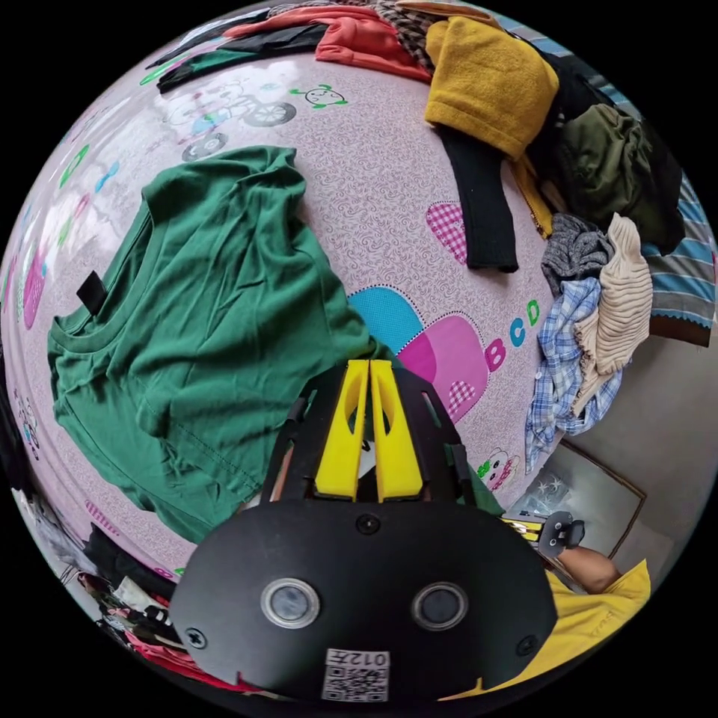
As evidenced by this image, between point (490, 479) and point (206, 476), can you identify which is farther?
point (490, 479)

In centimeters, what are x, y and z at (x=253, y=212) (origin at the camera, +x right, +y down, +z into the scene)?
(-7.5, -10.4, 11.0)

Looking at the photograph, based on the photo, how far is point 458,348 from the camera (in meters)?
0.200

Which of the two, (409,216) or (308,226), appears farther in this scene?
(409,216)

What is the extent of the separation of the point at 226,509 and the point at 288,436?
0.152 metres

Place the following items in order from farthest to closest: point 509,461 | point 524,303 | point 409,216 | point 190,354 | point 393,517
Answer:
1. point 509,461
2. point 524,303
3. point 409,216
4. point 190,354
5. point 393,517

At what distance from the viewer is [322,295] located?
0.130m

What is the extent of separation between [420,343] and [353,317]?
0.073m

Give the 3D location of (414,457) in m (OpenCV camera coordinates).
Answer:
(0.019, 0.033, 0.070)

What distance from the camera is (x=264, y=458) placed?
143 mm

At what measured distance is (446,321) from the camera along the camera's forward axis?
191 mm

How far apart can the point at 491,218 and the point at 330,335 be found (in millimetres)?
218

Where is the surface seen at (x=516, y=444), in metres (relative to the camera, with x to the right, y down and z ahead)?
(0.255, 0.132, 0.277)

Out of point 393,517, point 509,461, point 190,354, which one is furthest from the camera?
point 509,461

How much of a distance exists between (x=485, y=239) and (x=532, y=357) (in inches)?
7.48

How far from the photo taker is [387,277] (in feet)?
0.541

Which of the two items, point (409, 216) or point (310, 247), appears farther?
point (409, 216)

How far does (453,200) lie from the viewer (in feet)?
0.559

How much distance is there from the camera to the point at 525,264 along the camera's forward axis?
0.715 ft

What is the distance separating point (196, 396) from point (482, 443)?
31.4 cm

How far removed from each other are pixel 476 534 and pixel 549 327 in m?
0.316

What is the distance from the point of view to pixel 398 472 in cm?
6.6

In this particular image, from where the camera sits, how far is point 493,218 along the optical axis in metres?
0.171
